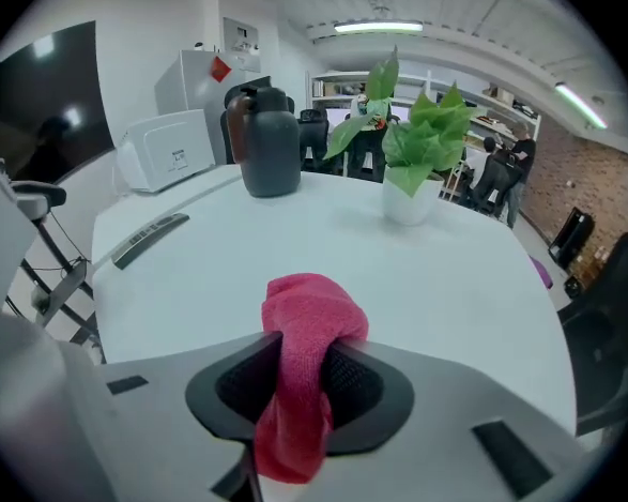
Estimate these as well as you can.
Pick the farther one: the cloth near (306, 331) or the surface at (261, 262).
I think the surface at (261, 262).

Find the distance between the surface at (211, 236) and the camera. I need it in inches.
9.3 inches or so.

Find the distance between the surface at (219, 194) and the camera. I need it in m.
Maybe 0.376 meters.

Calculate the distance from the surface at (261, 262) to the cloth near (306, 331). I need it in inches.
Straight line: 4.8 inches.

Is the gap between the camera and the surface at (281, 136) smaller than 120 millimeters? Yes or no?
No

